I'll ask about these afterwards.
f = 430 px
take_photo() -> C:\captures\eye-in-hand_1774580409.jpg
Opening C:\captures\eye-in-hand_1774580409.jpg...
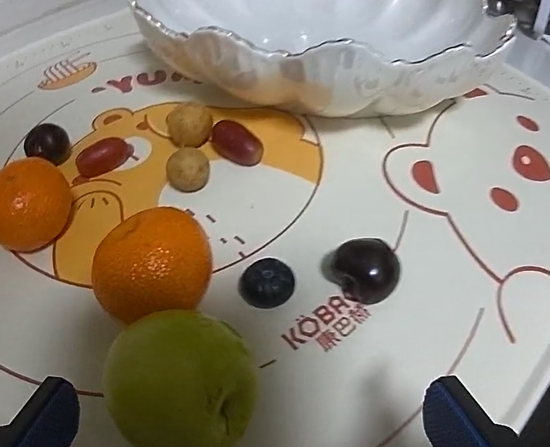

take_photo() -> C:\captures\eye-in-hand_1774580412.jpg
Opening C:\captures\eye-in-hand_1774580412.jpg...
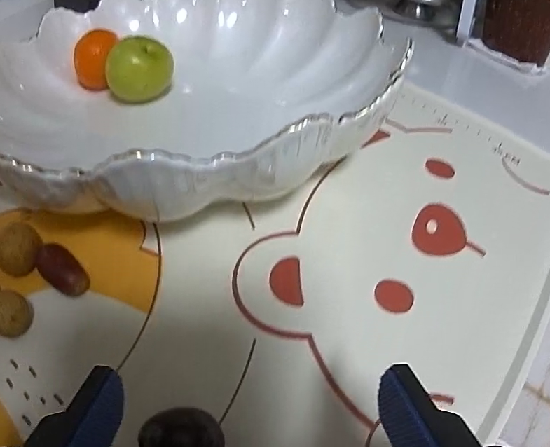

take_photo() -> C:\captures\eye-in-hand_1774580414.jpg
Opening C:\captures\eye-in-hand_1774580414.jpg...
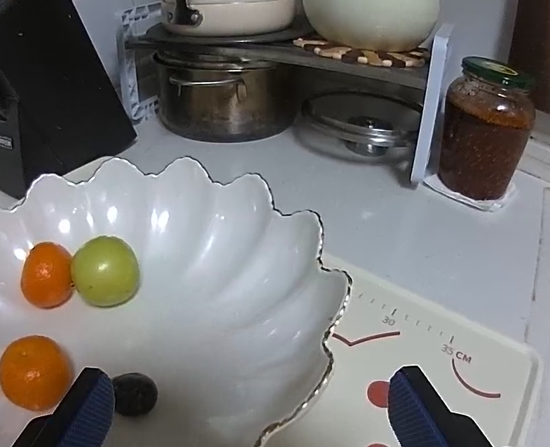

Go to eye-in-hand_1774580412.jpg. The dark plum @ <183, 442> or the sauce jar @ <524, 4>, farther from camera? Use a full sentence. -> Checking the dark plum @ <183, 442> against the sauce jar @ <524, 4>, the farther from the camera turns out to be the sauce jar.
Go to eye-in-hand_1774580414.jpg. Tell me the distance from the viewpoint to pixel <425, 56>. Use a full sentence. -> Pixel <425, 56> lies at roughly 0.452 meters from the camera.
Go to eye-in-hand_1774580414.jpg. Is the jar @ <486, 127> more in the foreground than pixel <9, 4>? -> No
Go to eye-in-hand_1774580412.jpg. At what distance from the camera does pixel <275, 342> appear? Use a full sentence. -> The estimated depth of pixel <275, 342> from the camera is 0.177 meters.
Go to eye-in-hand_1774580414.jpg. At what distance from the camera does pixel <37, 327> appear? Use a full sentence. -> The range from the camera to pixel <37, 327> is 0.270 meters.
